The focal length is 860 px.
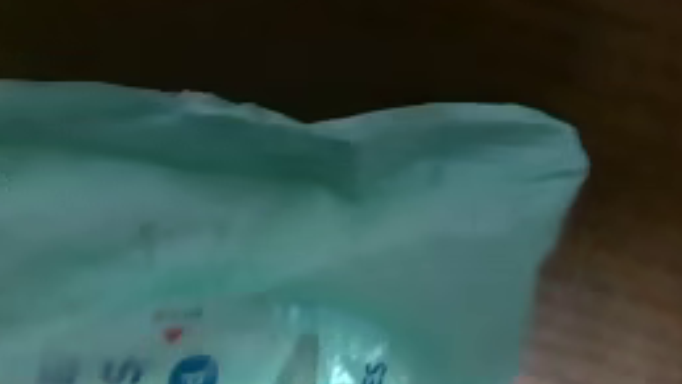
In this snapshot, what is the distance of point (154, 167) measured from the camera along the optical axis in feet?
0.256

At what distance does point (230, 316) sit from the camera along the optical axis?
0.261ft

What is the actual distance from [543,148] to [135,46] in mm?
46

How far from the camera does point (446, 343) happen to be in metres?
0.088

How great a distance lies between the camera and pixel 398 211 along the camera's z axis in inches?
3.32

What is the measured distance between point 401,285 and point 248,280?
16mm

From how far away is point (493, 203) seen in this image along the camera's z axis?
3.46 inches

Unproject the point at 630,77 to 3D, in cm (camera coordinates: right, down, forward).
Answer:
(3.1, -1.3, 9.6)

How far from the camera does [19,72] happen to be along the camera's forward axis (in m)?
0.098

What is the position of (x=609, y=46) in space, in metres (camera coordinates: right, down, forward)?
(0.029, -0.016, 0.096)

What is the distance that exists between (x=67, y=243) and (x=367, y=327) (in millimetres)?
30

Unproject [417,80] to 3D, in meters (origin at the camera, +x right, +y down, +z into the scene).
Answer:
(0.008, -0.013, 0.097)

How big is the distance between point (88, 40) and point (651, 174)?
0.216ft

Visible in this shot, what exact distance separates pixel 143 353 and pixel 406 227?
0.028 meters

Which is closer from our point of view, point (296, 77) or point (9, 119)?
point (9, 119)

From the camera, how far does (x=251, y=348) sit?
0.080m

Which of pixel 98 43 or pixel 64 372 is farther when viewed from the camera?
pixel 98 43

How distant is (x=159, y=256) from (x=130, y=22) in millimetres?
32

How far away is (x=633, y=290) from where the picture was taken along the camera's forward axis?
104mm

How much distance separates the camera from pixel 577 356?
0.107m
